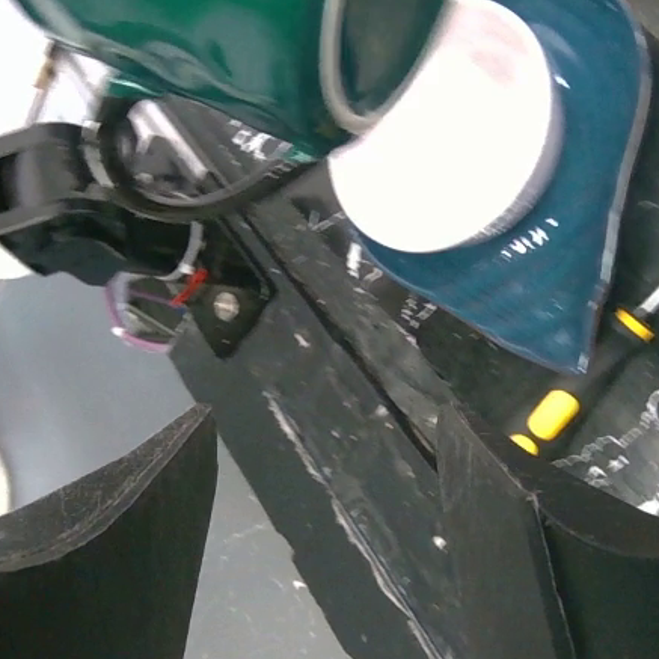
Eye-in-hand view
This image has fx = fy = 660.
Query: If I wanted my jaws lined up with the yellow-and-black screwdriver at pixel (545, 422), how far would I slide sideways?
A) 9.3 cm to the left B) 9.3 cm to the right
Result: B
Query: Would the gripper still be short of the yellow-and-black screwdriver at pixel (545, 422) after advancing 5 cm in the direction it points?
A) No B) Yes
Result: B
